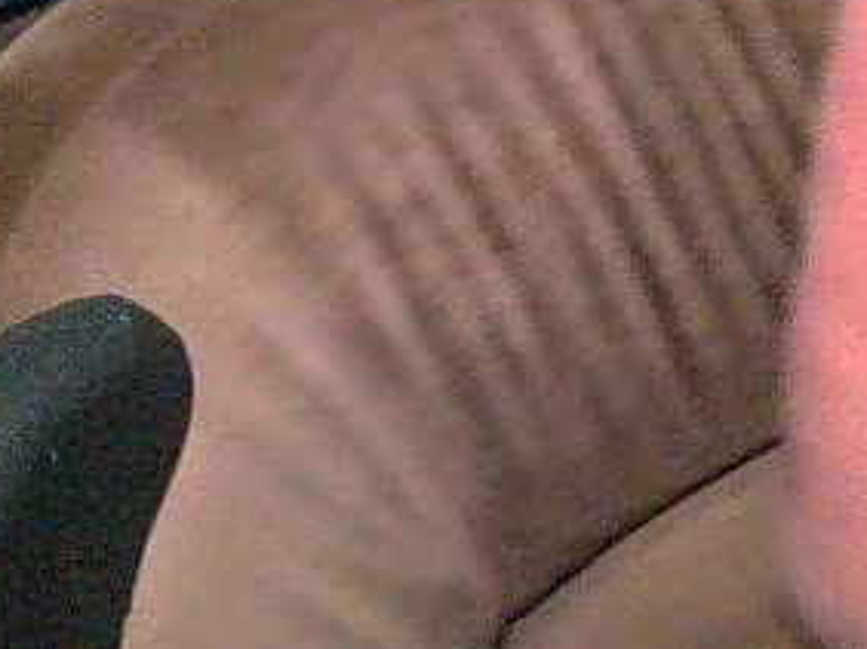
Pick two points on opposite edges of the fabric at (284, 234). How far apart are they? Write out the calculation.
Physical span ≈ 40.7 cm
Edges: (0, 59), (694, 487)
Span in the image = √((694 − 0)² + (487 − 59)²) = 815 px
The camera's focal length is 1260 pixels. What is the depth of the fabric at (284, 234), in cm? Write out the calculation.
Depth = focal length × physical span / span in the image = 1260 × 40.7 / 815 = 62.9 cm
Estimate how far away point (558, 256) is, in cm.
61.2
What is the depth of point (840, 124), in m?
0.496
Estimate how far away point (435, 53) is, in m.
0.594
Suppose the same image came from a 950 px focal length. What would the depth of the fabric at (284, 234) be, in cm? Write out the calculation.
Depth = focal length × physical span / span in the image = 950 × 40.7 / 815 = 47.4 cm
